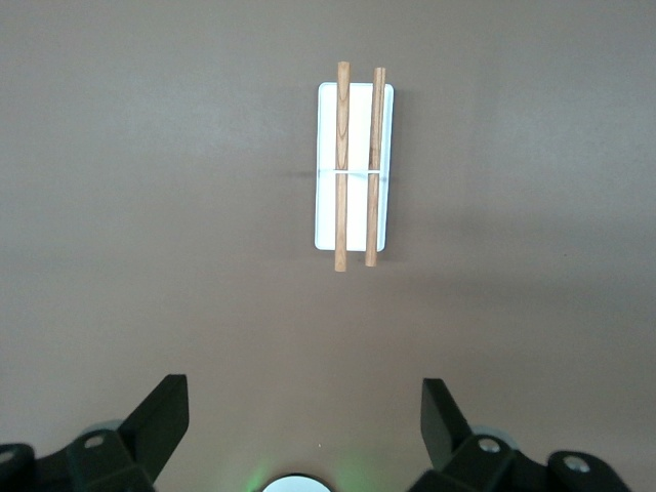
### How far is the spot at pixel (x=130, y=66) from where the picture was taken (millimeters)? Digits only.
570

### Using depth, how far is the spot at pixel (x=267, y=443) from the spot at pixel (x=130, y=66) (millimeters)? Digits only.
640

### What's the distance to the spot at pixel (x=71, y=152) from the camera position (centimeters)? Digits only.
59.8

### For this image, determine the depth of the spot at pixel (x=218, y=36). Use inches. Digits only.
22.0

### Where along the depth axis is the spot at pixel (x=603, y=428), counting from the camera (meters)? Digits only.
0.657

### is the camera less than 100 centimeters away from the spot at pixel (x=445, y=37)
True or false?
True.

